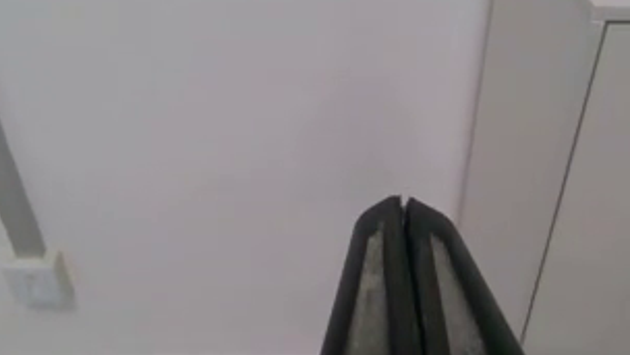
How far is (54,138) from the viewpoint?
0.831 m

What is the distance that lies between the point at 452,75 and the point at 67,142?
461mm

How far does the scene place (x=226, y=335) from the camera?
104.0cm

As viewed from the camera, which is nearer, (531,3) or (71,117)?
(531,3)

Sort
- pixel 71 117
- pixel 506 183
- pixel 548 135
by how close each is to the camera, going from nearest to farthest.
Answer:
pixel 548 135, pixel 506 183, pixel 71 117

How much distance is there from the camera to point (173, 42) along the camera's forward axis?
0.761 m

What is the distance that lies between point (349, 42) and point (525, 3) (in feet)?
0.697

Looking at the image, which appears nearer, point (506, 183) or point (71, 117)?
point (506, 183)

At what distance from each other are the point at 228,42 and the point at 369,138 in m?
0.200

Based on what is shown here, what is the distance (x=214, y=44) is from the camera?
0.763 m

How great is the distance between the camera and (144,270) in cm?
95.7

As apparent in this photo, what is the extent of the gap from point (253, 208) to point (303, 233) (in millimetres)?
78

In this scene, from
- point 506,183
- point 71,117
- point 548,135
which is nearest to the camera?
point 548,135

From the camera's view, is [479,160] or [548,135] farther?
[479,160]

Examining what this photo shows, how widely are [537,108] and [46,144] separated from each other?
1.873 feet

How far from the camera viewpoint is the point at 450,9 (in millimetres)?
741

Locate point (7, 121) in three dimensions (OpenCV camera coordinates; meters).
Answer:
(-0.358, -0.063, 0.818)

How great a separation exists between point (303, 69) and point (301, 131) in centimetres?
8.1

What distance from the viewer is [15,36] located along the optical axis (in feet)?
2.485

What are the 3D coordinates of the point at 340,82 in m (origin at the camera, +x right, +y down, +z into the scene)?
(0.030, -0.106, 0.790)

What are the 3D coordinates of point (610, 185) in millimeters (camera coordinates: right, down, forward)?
(227, 7, 514)

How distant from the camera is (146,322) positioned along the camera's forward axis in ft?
3.351

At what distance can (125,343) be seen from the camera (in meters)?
1.046
